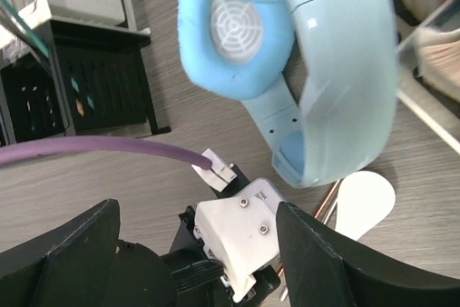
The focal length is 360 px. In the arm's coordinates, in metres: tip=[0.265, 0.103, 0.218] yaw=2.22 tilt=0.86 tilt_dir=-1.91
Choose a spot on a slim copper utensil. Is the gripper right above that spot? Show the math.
Slim copper utensil: pixel (333, 191)
Going straight down, the gripper lands at: (297, 160)
Error right in the image ≈ 0.013 m
Error up in the image ≈ -0.037 m
Image right, in the arm's axes = (cos(yaw), sin(yaw)) = (cos(2.22), sin(2.22)) = (-0.605, 0.797)
Image up, in the arm's axes = (-sin(yaw), cos(yaw)) = (-0.797, -0.605)
Move = error right * image right + error up * image up = 0.013 * (-0.605, 0.797) + (-0.037) * (-0.797, -0.605) = (0.022, 0.033) m
Goal = tip + move = (0.265, 0.103) + (0.022, 0.033) = (0.287, 0.136) m
Distance to move = sqrt(0.022^2 + 0.033^2) = 0.040 m
Lined up (within 0.02 m)? 0.040 >= 0.02, so no
